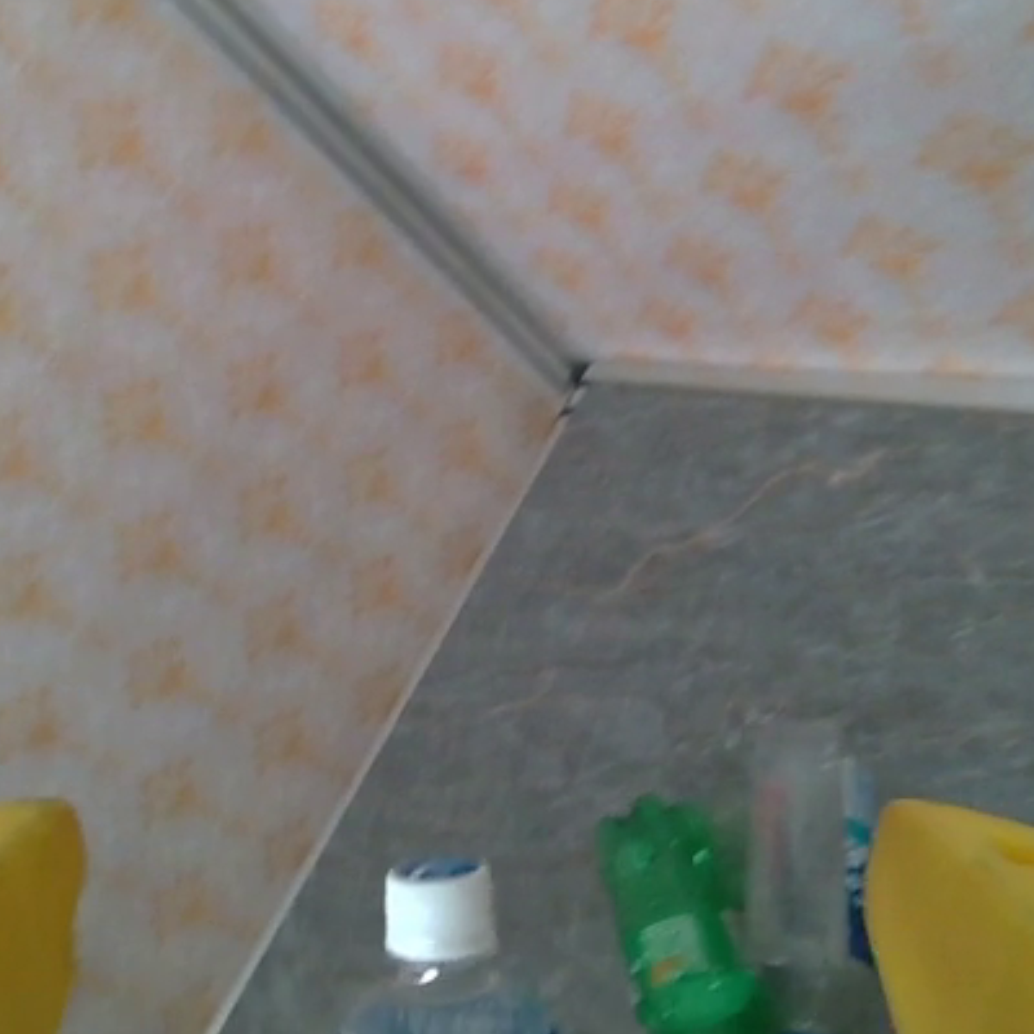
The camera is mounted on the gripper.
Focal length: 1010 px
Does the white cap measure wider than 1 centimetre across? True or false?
true
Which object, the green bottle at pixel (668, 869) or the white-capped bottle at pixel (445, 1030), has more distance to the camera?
the green bottle
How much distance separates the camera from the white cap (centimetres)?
roughly 28.1 centimetres
